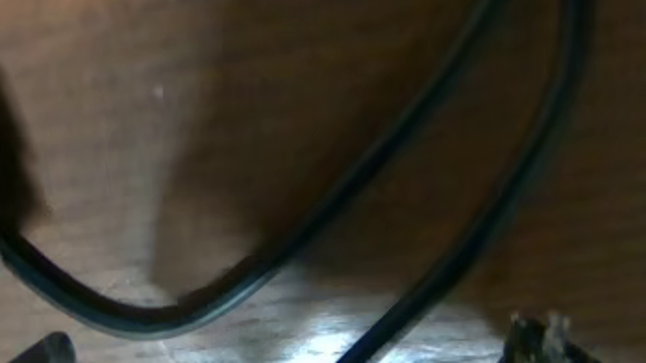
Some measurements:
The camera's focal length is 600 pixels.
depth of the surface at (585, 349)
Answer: Looking through the camera, the surface at (585, 349) is about 108 mm away.
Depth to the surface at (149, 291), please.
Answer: From where the picture was taken, the surface at (149, 291) is about 118 mm away.
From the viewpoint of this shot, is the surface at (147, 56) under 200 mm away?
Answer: yep
